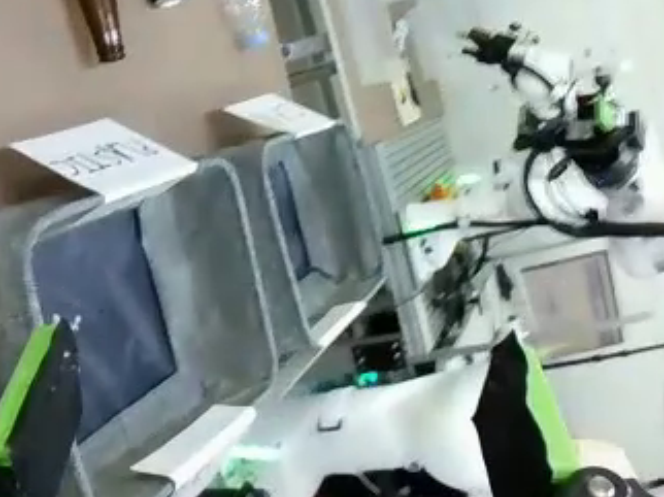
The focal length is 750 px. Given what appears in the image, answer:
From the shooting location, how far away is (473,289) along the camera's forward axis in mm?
2576

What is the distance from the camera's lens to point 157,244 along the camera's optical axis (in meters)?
0.69

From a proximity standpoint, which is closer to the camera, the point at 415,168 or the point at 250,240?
the point at 250,240

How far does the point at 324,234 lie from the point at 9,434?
0.91 metres

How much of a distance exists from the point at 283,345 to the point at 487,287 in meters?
2.11

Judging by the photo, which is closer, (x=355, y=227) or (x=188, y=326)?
(x=188, y=326)

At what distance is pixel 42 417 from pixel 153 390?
0.57 metres

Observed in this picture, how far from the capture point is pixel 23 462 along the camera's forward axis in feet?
0.37

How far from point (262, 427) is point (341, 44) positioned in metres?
1.20

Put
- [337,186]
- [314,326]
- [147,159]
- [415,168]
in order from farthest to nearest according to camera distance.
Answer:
1. [415,168]
2. [337,186]
3. [314,326]
4. [147,159]

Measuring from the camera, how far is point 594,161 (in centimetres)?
84.6

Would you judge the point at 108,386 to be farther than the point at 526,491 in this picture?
Yes

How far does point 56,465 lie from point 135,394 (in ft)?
1.77

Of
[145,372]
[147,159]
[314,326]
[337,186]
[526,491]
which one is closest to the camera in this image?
[526,491]

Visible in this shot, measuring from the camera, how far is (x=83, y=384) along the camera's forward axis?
58.0cm

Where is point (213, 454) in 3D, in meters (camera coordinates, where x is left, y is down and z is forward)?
(0.091, 0.166, 0.578)

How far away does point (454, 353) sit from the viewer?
2264 mm

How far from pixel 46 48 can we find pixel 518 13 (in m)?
3.06

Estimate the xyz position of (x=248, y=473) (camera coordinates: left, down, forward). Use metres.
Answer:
(0.106, 0.304, 0.976)

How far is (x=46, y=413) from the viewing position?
122mm

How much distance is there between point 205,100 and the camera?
0.84 m

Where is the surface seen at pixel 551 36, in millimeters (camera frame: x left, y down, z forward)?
(-1034, -950, 3267)

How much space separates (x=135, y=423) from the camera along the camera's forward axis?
2.032ft
